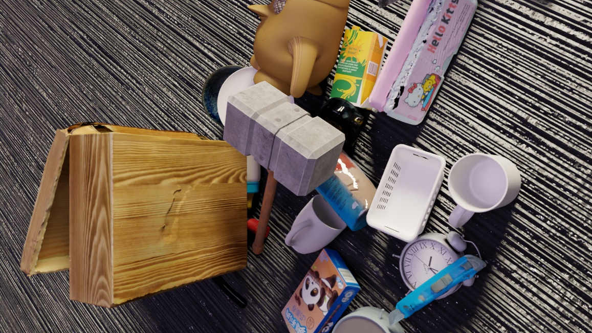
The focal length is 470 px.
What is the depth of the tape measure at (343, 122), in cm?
74.1
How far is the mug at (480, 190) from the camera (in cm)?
62.4
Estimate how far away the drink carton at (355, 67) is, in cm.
74.9
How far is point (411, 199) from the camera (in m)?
0.66
